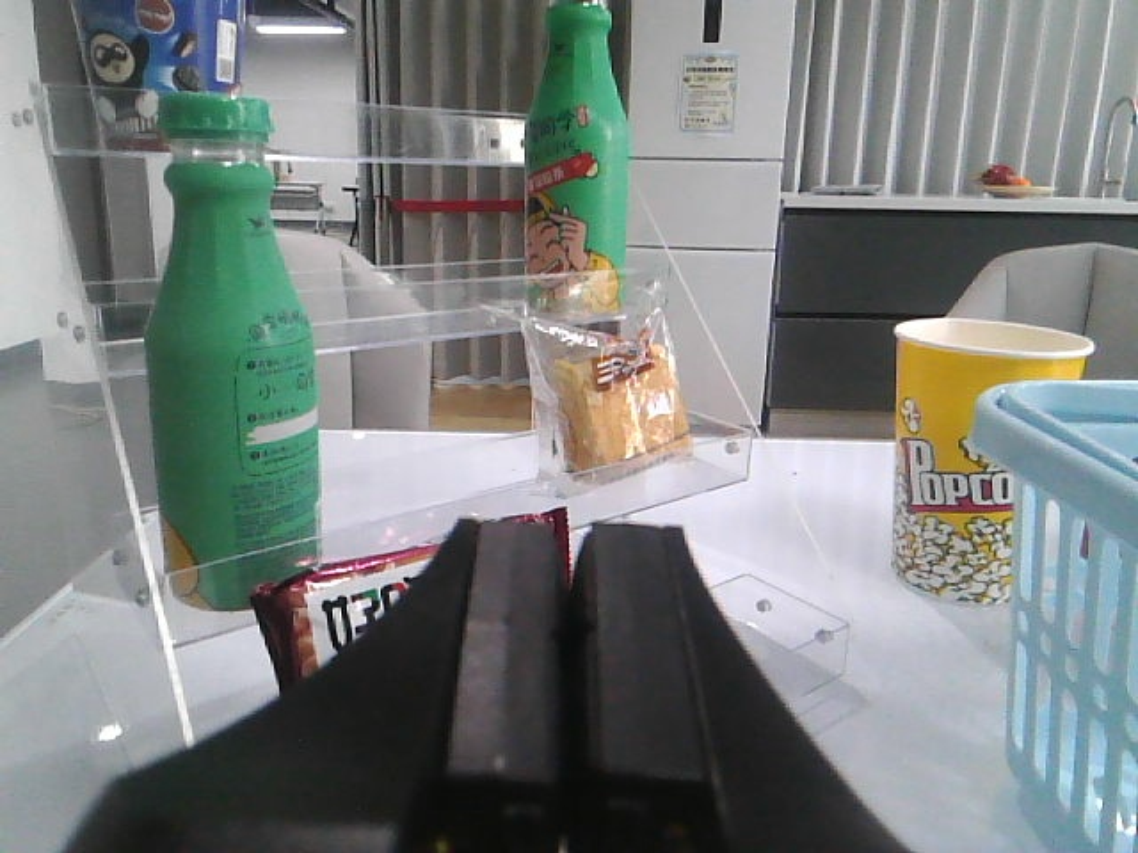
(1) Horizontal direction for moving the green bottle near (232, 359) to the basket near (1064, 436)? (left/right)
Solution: right
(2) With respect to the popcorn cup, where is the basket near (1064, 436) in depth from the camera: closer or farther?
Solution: closer
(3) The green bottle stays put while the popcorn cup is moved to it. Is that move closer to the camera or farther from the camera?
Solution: closer
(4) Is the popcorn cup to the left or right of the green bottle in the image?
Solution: right
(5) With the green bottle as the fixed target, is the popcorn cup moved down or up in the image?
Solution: up
